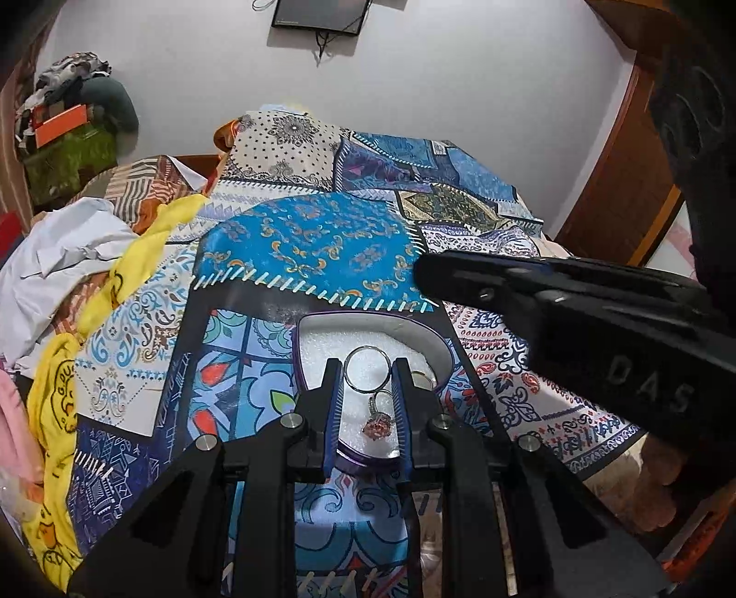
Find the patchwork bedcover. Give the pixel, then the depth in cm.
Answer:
(312,249), 26.5 cm

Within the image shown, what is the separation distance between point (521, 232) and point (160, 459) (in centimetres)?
44.4

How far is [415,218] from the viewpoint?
0.419 metres

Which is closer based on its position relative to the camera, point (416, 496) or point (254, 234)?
point (416, 496)

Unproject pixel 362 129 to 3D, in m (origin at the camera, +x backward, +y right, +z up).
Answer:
(-1.287, -0.036, 0.864)

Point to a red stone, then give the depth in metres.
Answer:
[377,425], 0.135 metres

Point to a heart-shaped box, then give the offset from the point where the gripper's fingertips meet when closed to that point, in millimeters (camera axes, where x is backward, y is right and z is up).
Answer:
(321,340), offset (-45, -30, 7)

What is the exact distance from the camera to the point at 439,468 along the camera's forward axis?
6.5 centimetres

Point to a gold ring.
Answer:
[420,378]

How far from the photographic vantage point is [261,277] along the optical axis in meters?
0.209

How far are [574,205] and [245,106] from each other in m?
2.359

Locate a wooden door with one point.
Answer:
(612, 192)

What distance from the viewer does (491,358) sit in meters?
0.191

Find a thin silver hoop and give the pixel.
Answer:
(367,347)

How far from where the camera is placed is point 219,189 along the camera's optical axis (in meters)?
0.437

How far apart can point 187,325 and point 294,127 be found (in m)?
0.487

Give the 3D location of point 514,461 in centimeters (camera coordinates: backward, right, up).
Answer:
(-6.1, 4.0, -4.5)

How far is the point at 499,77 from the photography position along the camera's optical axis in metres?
1.101

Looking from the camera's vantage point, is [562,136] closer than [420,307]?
No

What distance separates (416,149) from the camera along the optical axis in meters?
0.759

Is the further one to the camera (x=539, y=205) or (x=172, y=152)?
(x=539, y=205)

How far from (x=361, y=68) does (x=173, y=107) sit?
0.970 metres

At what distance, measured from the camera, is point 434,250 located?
1.018 ft
